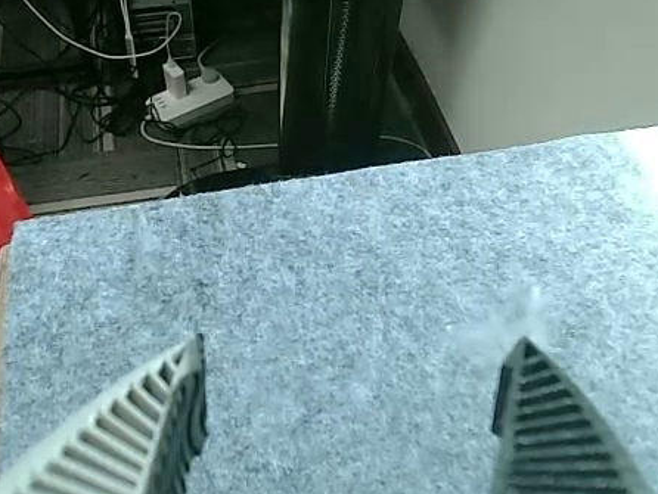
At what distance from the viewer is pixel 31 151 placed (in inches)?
56.29

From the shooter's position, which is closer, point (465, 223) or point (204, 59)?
point (465, 223)

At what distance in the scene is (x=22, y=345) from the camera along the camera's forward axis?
290mm

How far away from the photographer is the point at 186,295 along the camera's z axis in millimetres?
315

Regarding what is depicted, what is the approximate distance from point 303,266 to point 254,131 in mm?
1224

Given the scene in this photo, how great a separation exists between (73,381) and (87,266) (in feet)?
0.193

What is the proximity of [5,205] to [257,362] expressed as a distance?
1.002 meters

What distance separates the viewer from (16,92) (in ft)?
4.886

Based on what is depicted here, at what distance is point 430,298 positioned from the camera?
1.089 ft

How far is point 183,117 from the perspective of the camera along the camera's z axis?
148.0 centimetres

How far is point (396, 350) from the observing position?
314mm

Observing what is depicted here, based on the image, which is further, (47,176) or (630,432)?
(47,176)

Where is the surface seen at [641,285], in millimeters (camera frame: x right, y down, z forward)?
(152, 19, 347)

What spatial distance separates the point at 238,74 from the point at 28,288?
1.350 m

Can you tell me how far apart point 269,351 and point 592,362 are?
146mm

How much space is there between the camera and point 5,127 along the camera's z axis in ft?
4.751

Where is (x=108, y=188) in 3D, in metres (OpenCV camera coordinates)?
(-0.475, -0.127, 1.411)

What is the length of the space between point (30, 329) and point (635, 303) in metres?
0.286

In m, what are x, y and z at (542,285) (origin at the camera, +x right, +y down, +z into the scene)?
(0.104, 0.019, 0.343)

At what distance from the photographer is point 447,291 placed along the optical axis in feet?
1.103

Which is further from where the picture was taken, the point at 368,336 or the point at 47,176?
the point at 47,176
